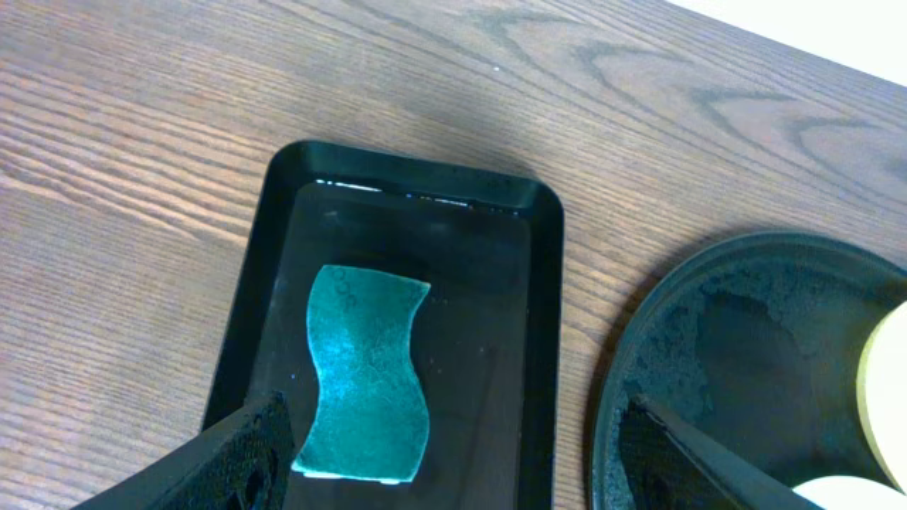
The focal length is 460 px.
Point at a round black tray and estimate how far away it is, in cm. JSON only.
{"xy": [751, 326], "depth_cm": 33.9}
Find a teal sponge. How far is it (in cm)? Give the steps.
Location: (366, 439)
Endpoints: (357, 479), (377, 271)
Size in the image = √((377 − 357)² + (479 − 271)²) = 209 px
Actual size ≈ 11.5 cm
Depth = focal length × actual size ÷ size in the image = 460 × 11.5 ÷ 209 = 25.3 cm
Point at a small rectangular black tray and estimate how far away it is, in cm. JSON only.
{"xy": [448, 225], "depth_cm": 32.4}
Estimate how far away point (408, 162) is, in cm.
30.6
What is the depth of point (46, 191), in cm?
28.9
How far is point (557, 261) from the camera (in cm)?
30.8
